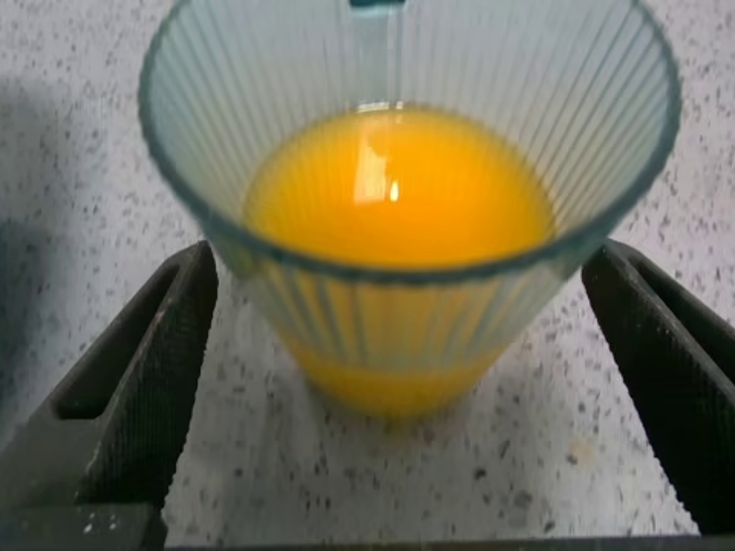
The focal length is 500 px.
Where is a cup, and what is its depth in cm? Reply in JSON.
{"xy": [403, 331], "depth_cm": 7.2}
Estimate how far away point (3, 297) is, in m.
0.182
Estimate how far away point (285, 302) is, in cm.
7.5
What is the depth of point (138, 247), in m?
0.190
